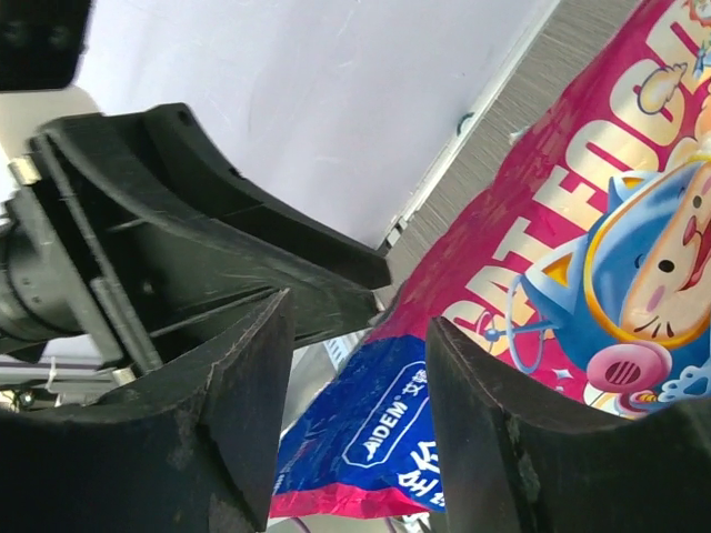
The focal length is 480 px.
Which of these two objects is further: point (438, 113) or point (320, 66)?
point (438, 113)

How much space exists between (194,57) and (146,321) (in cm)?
38.5

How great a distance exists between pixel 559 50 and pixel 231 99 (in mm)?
345

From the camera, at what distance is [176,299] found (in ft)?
0.582

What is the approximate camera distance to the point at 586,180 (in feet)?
0.561

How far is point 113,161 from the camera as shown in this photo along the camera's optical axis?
0.520 ft

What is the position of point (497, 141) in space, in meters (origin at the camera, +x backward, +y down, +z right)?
(-0.533, -0.139, 0.158)

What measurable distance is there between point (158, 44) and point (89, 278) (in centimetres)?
36.5

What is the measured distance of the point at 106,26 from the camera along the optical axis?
1.401ft

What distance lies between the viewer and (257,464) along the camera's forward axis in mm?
108

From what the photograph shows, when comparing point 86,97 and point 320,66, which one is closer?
point 86,97

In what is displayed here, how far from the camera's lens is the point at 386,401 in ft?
0.720

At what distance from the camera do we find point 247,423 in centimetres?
9.8

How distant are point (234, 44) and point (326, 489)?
421 millimetres

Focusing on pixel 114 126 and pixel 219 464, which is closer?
pixel 219 464

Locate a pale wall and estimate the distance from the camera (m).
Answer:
(332,89), 0.546 m

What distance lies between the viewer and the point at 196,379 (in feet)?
0.299

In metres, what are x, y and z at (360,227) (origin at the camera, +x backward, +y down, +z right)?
(-0.708, -0.058, 0.008)
